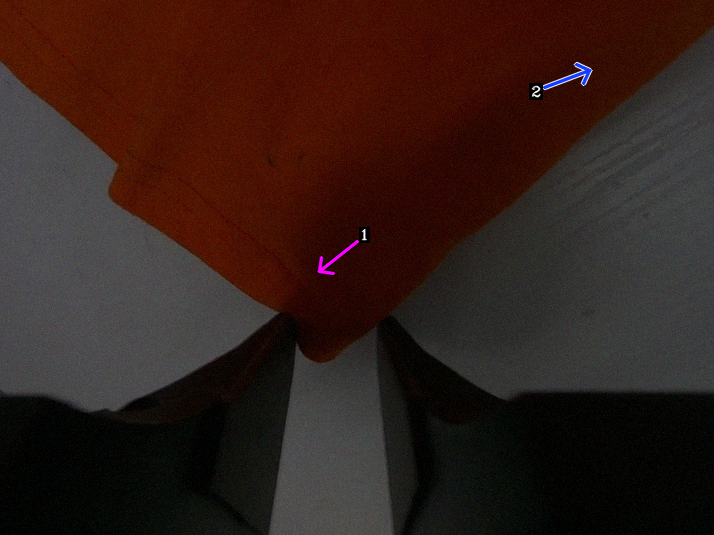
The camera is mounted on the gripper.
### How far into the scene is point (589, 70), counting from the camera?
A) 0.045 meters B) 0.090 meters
B

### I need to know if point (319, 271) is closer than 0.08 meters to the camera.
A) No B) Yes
A

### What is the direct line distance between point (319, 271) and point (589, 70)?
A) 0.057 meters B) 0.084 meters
B

